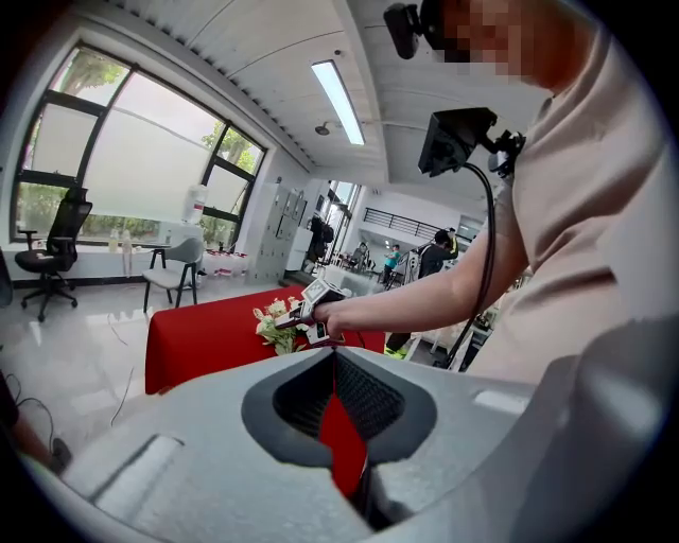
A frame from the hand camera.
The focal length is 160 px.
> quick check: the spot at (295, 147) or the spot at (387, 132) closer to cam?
The spot at (387, 132).
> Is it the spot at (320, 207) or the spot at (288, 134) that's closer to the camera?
The spot at (288, 134) is nearer.
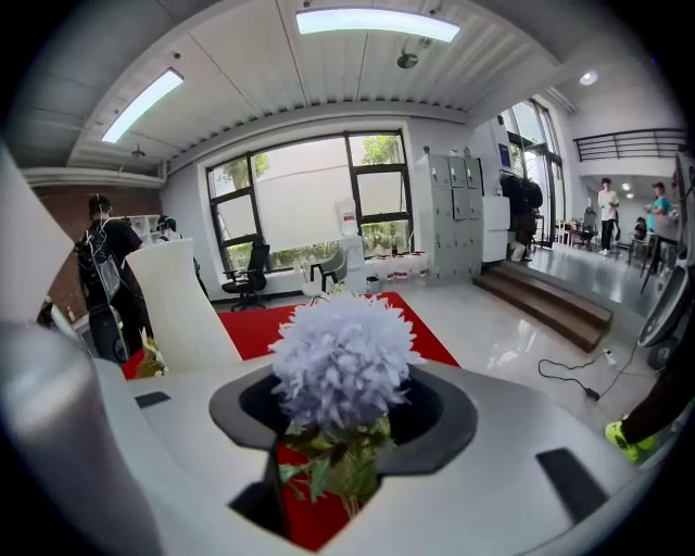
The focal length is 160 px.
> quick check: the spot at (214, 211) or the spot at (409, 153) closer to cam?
The spot at (409, 153).
